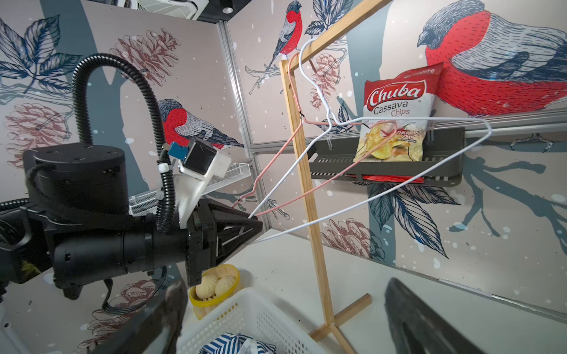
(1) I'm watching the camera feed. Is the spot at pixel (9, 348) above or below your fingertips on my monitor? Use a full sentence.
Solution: The spot at pixel (9, 348) appears below the fingertips in the picture.
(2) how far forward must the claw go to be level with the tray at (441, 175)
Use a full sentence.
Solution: Moving straight along its axis, the tool tip reaches the level of the tray at (441, 175) after 29.6cm.
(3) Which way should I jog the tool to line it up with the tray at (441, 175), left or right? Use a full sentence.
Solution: To line up with the tray at (441, 175), the gripper must shift right.
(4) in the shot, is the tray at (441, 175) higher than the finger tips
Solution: Yes.
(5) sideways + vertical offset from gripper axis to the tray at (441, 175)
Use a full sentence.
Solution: To center the tray at (441, 175) on the tool axis, the gripper moves 31.2cm right and 9.0cm down.
